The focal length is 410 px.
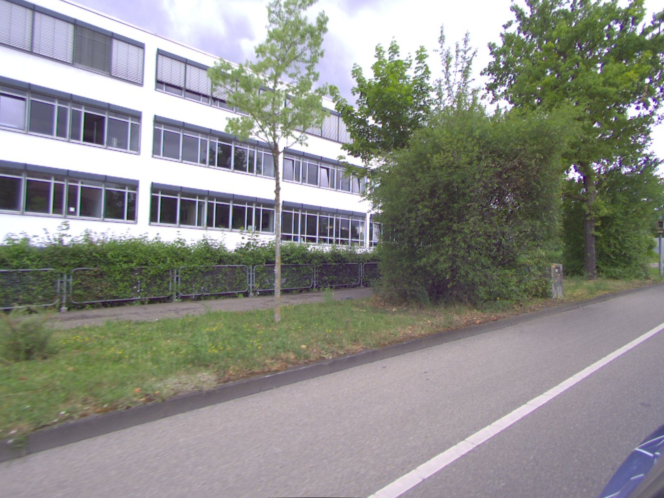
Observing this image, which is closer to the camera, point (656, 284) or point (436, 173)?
point (436, 173)

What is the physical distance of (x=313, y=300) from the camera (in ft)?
35.2

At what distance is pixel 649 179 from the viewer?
18.5 metres

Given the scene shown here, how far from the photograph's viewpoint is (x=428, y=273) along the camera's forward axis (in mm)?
10171

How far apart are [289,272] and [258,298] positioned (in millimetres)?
2470

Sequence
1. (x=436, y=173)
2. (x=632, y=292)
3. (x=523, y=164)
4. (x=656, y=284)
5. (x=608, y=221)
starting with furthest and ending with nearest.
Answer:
(x=608, y=221)
(x=656, y=284)
(x=632, y=292)
(x=523, y=164)
(x=436, y=173)

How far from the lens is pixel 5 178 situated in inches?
837

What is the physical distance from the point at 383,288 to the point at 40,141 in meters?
18.6

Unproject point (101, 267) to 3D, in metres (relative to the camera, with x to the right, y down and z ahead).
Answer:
(-5.50, 0.43, 9.62)

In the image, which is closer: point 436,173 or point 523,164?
point 436,173

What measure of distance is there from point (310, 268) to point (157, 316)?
6516 mm

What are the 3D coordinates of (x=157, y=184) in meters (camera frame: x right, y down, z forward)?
(-9.73, -3.48, 22.61)

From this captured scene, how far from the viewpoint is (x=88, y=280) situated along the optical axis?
948 cm

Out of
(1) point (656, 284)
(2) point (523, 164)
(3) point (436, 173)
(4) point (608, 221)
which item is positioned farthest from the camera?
(4) point (608, 221)

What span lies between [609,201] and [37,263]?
2073 cm

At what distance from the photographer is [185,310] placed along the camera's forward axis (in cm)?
807

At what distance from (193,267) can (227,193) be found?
49.1 ft

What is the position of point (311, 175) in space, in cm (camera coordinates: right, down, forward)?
(-189, -643, 3736)

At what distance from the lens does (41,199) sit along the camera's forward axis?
24011mm

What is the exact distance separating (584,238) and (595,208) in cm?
306

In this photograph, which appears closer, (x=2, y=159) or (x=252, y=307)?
(x=252, y=307)

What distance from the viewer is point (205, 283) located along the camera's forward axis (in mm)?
11541

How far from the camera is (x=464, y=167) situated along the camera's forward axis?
8.32 meters
